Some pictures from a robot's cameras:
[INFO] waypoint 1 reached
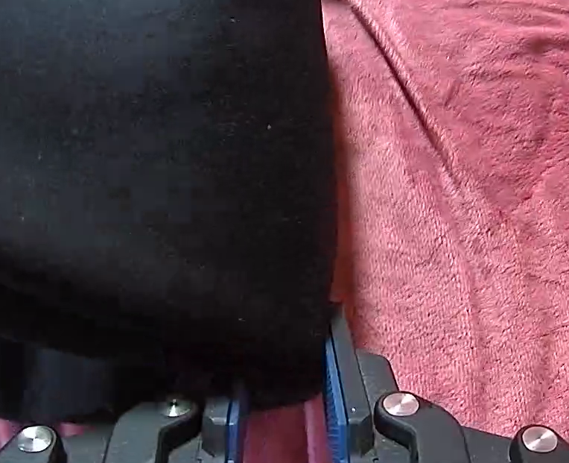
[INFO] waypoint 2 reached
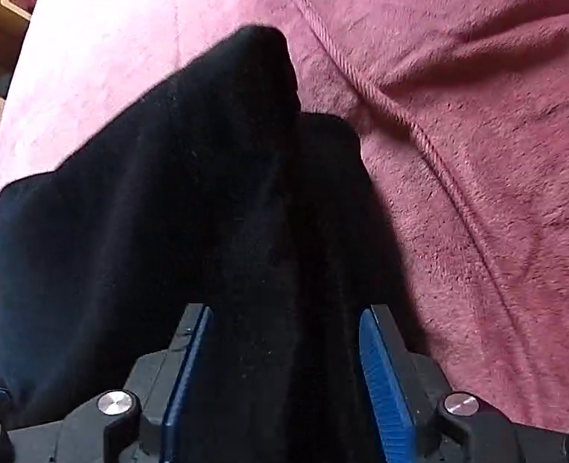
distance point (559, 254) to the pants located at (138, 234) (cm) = 15.5
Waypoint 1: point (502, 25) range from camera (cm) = 16.0
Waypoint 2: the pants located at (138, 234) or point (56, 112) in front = pants located at (138, 234)
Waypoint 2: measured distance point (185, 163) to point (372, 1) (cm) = 13.0
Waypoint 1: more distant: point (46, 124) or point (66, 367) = point (66, 367)
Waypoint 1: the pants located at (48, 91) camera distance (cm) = 9.8
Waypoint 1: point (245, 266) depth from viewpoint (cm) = 10.5
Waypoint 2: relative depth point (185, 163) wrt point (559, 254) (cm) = 3.5
